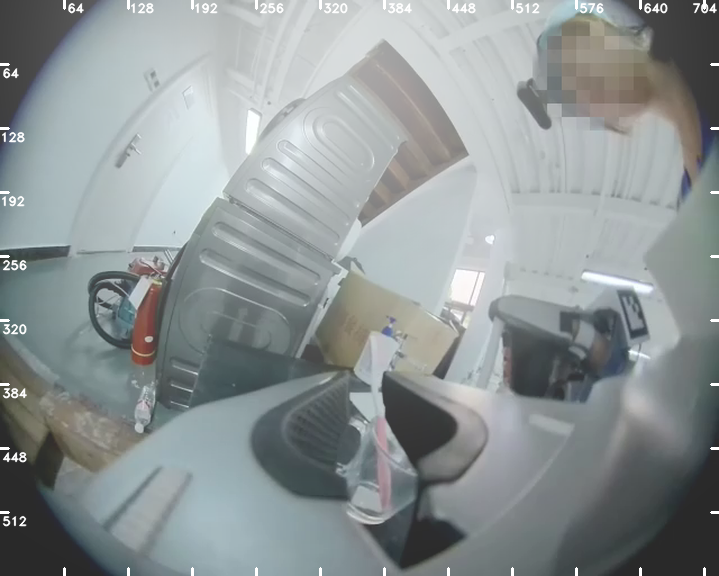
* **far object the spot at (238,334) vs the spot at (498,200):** The spot at (498,200)
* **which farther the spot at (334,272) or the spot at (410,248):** The spot at (410,248)
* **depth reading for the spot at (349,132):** 57.8 centimetres
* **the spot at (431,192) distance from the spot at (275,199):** 168.0 centimetres
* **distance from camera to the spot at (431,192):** 160.9 centimetres
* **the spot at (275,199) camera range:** 50.1 centimetres
